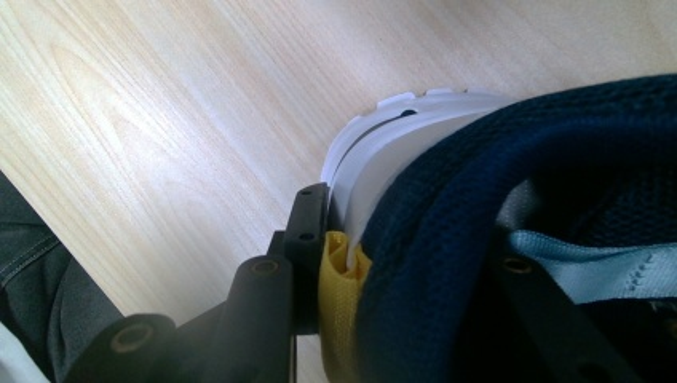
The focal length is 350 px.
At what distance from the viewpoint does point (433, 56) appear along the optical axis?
12.8 centimetres

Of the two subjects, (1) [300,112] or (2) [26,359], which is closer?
(1) [300,112]

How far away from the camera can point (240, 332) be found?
0.182 ft

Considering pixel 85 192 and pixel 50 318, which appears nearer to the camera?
pixel 85 192

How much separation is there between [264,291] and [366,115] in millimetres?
90

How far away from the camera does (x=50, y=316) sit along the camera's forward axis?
0.301 metres

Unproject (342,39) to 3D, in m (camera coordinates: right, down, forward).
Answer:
(0.002, -0.058, 0.132)

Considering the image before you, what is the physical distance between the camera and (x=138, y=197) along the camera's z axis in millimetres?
164

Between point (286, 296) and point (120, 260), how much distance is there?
0.149 meters

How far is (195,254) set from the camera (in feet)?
0.540

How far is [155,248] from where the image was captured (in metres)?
0.168

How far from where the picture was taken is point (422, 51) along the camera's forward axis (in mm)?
128

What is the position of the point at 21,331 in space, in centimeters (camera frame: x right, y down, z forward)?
(-26.0, 11.5, 28.4)

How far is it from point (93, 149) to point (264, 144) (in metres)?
0.086

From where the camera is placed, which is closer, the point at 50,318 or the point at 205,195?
the point at 205,195

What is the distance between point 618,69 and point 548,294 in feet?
0.327

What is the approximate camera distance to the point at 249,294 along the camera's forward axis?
6.4cm

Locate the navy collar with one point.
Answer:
(511,176)
